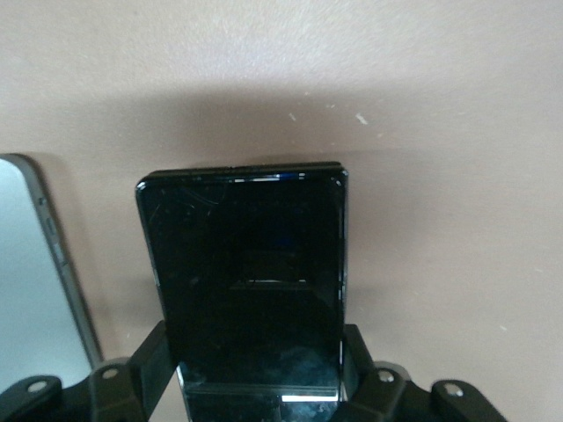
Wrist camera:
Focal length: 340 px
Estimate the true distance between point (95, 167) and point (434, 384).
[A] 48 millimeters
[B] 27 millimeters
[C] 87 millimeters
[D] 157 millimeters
D
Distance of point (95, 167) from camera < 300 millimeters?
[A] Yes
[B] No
A
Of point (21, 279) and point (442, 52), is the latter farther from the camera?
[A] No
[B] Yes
A
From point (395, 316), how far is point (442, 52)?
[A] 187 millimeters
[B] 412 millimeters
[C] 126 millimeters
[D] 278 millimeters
C
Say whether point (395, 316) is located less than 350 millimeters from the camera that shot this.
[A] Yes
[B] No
A
